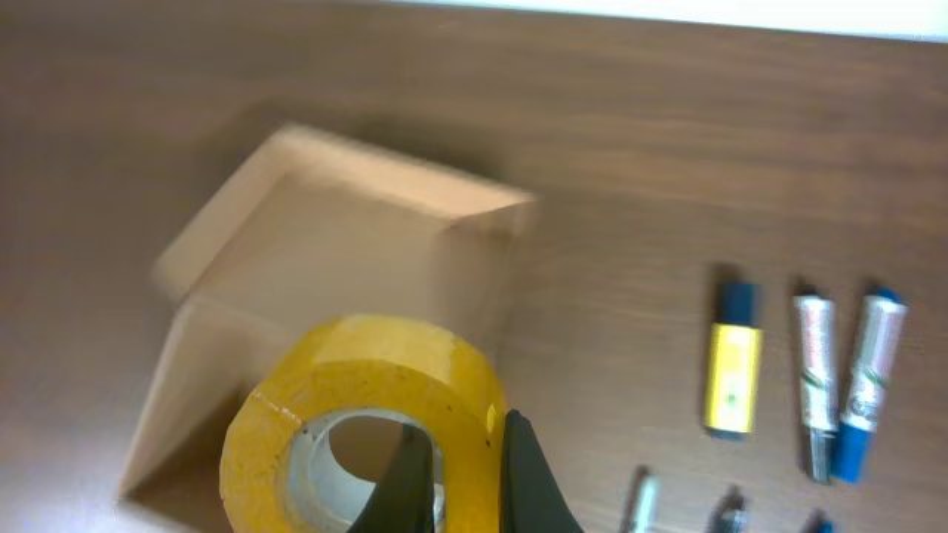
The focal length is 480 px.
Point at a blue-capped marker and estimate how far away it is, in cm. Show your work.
Pixel: (883, 310)
Endpoints: (849, 482), (888, 289)
Size in pixels = sqrt((888 - 849)^2 + (482 - 289)^2) = 197 px
Actual size ≈ 14.0 cm
Distance from the camera = focal length * actual size / size in pixels = 480 * 14.0 / 197 = 34.1 cm
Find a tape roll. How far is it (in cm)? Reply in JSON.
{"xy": [387, 367], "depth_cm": 8.2}
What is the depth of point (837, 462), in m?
0.337
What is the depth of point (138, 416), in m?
0.411
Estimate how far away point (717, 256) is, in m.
0.370
